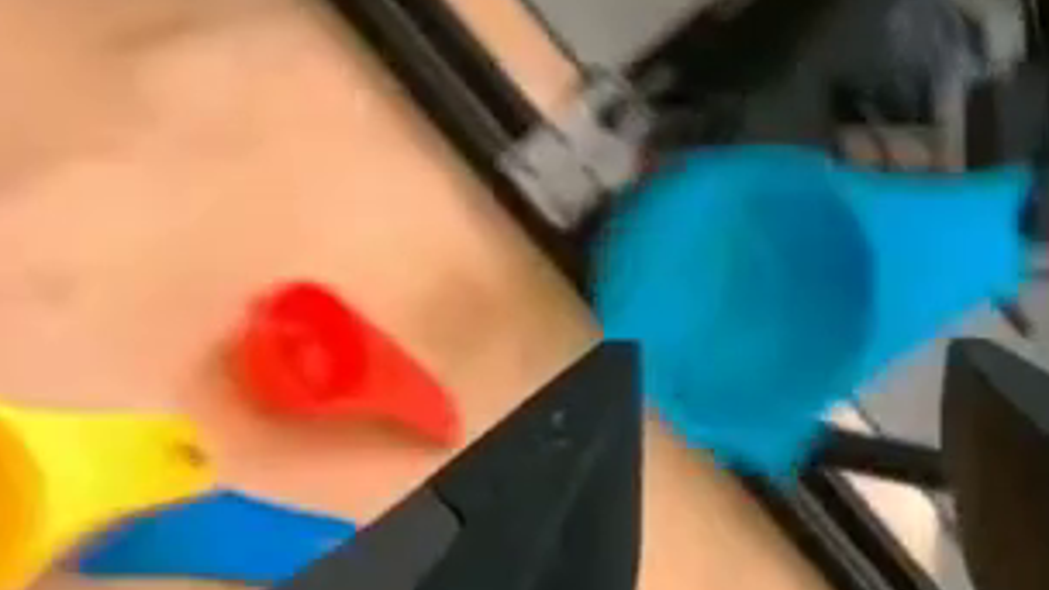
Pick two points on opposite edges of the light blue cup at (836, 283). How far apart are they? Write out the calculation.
Physical size ≈ 6.2 cm
Edge pixels: (731, 149), (895, 358)
Size in pixels = √((895 − 731)² + (358 − 149)²) = 266 px
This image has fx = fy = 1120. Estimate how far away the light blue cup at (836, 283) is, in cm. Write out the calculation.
Depth = focal length × physical size ÷ size in pixels = 1120 × 6.2 ÷ 266 = 26.1 cm
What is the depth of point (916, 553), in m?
0.821
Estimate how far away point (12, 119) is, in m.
0.466
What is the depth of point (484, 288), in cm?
63.8
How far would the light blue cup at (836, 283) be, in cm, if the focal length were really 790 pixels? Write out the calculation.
Depth = focal length × physical size ÷ size in pixels = 790 × 6.2 ÷ 266 = 18.4 cm
